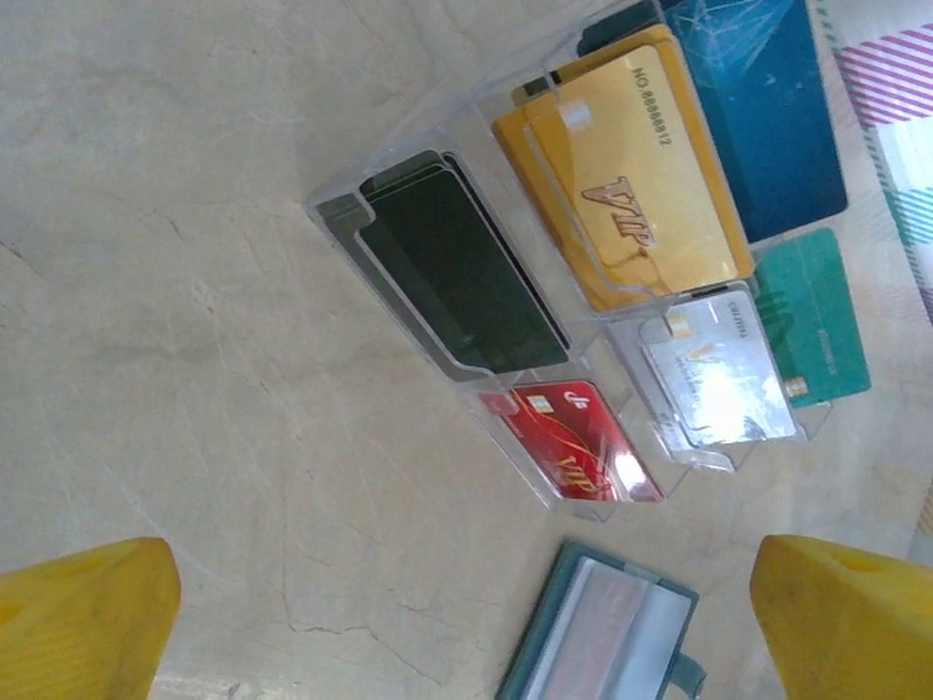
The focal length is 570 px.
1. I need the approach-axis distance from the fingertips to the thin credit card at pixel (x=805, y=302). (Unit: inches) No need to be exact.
Around 5 inches to go.
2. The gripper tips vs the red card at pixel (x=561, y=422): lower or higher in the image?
In the image, the gripper tips appear lower than the red card at pixel (x=561, y=422).
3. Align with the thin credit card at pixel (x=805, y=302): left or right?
From what I can see, right.
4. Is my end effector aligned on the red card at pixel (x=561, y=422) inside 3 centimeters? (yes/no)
no
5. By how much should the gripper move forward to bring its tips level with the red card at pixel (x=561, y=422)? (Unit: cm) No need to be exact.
14 centimeters or so.
